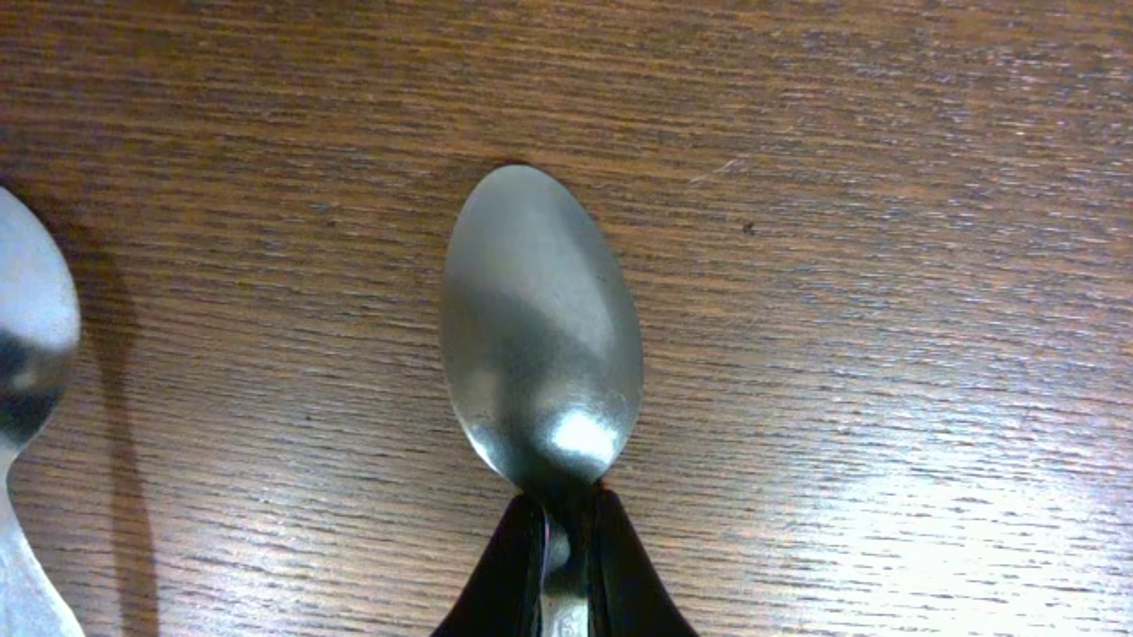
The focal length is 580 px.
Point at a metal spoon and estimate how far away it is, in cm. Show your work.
Pixel: (540, 333)
Edges: (452, 401), (639, 401)
Span in the image = 639 − 452 = 187 px
Real span ≈ 2.9 cm
Depth = focal length × real span / span in the image = 580 × 2.9 / 187 = 9.0 cm
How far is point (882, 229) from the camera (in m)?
0.08
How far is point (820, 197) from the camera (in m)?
0.08
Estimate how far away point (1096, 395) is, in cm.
9.1
